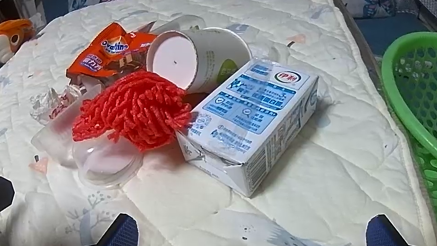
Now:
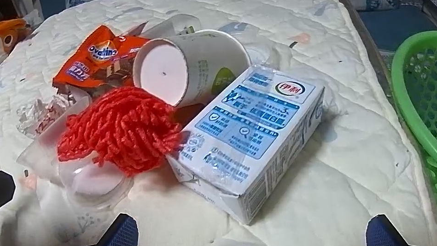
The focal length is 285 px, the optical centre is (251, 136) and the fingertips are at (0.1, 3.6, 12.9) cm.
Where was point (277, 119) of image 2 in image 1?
[275, 102]
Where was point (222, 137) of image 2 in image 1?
[227, 116]
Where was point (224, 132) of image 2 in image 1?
[229, 112]
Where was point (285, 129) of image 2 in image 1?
[283, 110]
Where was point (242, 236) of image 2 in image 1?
[244, 207]
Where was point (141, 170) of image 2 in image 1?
[152, 146]
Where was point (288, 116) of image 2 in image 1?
[285, 99]
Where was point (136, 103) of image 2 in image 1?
[152, 84]
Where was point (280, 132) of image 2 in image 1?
[278, 112]
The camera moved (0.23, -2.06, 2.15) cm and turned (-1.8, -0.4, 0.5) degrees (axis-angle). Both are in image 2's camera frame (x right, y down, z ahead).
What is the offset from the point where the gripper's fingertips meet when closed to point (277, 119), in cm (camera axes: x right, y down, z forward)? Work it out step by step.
Same point in image 1: (275, 102)
Lens distortion: small
Corrected for the turn = (275, 102) rotated by (1.8, 0.4, -0.5) degrees = (277, 93)
Disparity in y = 93 - 119 = -26 px
Pixels from centre = 93 - 136 = -43 px
Depth = (focal length × move down - pixels from centre × move ahead) / disparity = (285 × (-2.06) - (-43) × 2.15) / (-26) = (-587.1 - (-92.45)) / (-26) = -494.65 / (-26) = 19.0 cm
Right of the camera = (x - centre x) × depth / focal length = (277 - 251) × 19.0 / 285 = 1.7 cm
Down from the camera = (y - centre y) × depth / focal length = (119 - 136) × 19.0 / 285 = -1.1 cm
From the fingertips = (right, down, depth) - fingertips = (1.7, -1.1, 19.0) - (0.1, 3.6, 12.9) = (1.6, -4.7, 6.1) cm
Between the fingers? no
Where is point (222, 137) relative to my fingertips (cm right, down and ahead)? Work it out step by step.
Same point in image 1: (227, 116)
Lens distortion: small
Corrected for the turn = (227, 116) rotated by (1.8, 0.4, -0.5) degrees = (229, 107)
Disparity in y = 107 - 137 = -30 px
Pixels from centre = 107 - 136 = -29 px
Depth = (focal length × move down - pixels from centre × move ahead) / disparity = (285 × (-2.06) - (-29) × 2.15) / (-30) = (-587.1 - (-62.35)) / (-30) = -524.75 / (-30) = 17.5 cm
Right of the camera = (x - centre x) × depth / focal length = (222 - 251) × 17.5 / 285 = -1.8 cm
Down from the camera = (y - centre y) × depth / focal length = (137 - 136) × 17.5 / 285 = 0.1 cm
From the fingertips = (right, down, depth) - fingertips = (-1.8, 0.1, 17.5) - (0.1, 3.6, 12.9) = (-1.9, -3.5, 4.6) cm
Between the fingers? no
